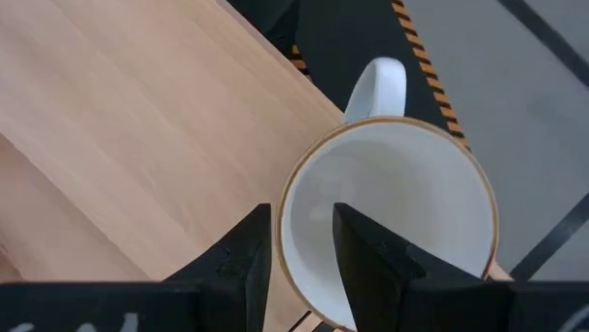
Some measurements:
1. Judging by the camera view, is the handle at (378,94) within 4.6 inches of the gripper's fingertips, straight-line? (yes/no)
Yes.
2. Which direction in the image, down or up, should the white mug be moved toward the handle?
Up.
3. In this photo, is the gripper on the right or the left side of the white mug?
Left.
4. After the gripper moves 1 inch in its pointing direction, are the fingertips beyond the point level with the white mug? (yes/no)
No.
